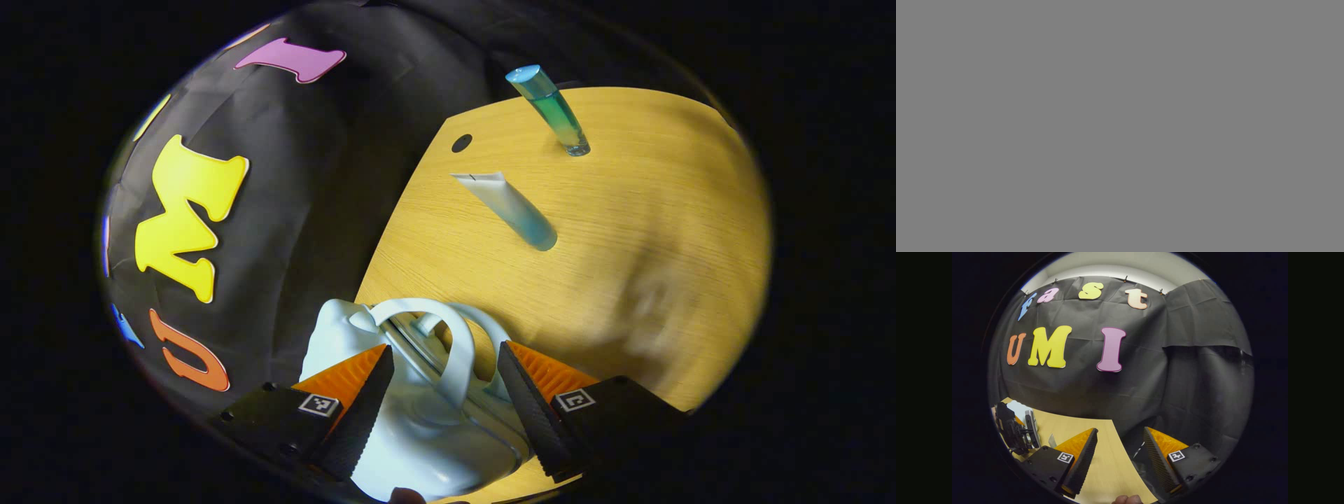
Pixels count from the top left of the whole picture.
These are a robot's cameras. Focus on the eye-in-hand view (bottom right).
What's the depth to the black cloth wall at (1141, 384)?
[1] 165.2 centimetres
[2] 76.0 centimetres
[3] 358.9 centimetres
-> [2]
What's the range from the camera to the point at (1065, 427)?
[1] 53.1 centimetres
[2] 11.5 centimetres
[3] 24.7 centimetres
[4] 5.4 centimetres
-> [1]
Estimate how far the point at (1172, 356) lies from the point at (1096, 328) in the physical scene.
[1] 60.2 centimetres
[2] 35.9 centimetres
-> [1]
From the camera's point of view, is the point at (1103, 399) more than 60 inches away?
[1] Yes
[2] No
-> [2]
